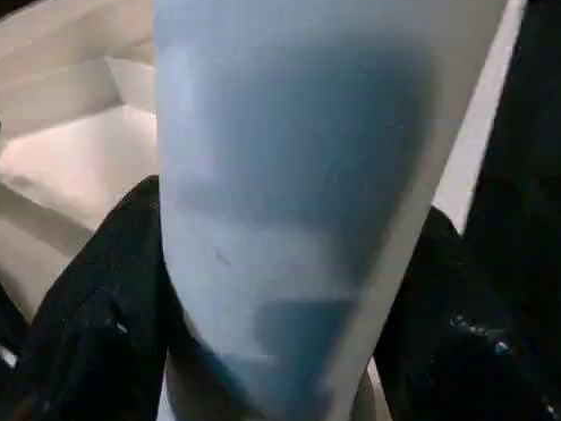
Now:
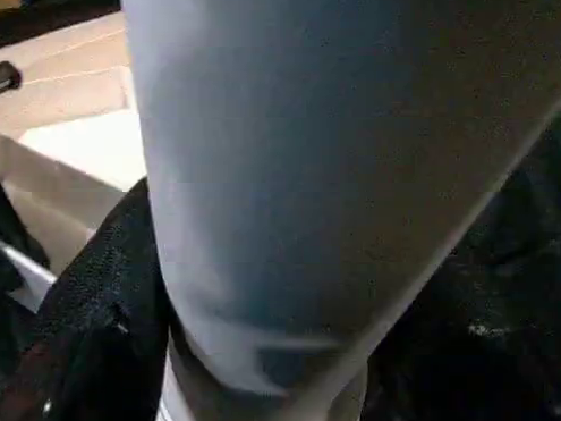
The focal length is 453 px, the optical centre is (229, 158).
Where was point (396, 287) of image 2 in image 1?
on the gripper
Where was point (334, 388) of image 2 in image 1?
out of view
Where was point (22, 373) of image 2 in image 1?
on the gripper
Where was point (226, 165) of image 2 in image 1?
out of view
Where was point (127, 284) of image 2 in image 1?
on the gripper
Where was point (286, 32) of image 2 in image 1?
out of view
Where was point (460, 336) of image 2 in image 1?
on the gripper
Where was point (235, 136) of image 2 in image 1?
out of view
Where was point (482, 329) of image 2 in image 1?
on the gripper
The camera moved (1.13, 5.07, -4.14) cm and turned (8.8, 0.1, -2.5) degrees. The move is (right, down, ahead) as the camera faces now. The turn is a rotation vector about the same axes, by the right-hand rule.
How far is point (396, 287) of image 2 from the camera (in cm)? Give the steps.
In image 1: it moves with the camera, so can't triangulate
Depth ≈ 6.4 cm
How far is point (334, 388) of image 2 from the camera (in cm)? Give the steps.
In image 1: out of view, so can't triangulate
Depth ≈ 8.1 cm
